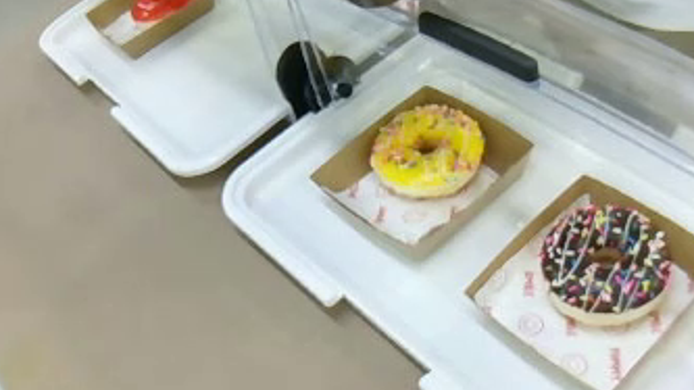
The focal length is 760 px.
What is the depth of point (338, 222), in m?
0.62
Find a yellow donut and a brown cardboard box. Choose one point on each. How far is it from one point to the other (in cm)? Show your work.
Yellow donut: pixel (430, 149), depth ≈ 62.2 cm
Brown cardboard box: pixel (509, 149), depth ≈ 60.1 cm
Offset in the image plane ≈ 6.3 cm
Depth offset = 62.2 − 60.1 = 2.1 cm
Total distance = √(offset in the image plane² + depth offset²) = √(6.3² + 2.1²) = 6.6 cm
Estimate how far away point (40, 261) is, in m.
0.72
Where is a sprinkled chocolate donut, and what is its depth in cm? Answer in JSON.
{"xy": [605, 255], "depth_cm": 49.9}
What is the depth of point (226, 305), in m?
0.62
